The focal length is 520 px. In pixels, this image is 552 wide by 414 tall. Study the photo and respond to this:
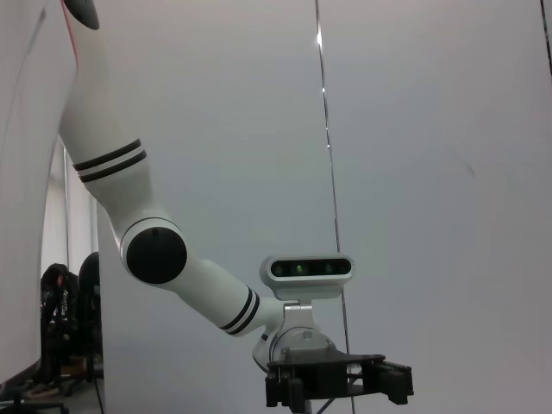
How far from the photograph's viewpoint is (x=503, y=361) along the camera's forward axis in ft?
2.92

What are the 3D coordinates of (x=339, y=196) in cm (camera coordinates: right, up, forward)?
(9.9, 2.1, 89.8)

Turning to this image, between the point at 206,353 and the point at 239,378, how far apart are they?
0.216 feet

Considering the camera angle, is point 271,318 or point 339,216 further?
point 339,216

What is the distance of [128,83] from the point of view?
87.9 cm

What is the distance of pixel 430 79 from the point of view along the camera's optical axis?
0.94 m

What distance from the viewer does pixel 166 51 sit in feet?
2.92

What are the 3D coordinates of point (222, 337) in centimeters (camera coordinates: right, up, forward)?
(-9.6, -20.8, 84.0)

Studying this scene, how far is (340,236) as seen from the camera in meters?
0.89

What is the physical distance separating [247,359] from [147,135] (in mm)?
401

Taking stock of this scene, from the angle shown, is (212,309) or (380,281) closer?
(212,309)

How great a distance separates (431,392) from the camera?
874mm

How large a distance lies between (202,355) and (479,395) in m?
0.47

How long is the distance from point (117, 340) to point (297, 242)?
12.80 inches

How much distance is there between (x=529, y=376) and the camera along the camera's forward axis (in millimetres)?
889

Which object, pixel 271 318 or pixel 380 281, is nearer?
pixel 271 318

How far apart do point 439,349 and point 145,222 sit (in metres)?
0.57

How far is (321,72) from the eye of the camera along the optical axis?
91.7 cm

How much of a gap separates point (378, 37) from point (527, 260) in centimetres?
46.9

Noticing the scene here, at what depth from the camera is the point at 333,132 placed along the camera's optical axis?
90.9 cm

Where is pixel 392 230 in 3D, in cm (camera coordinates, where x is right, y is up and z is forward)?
(19.1, -3.9, 90.0)
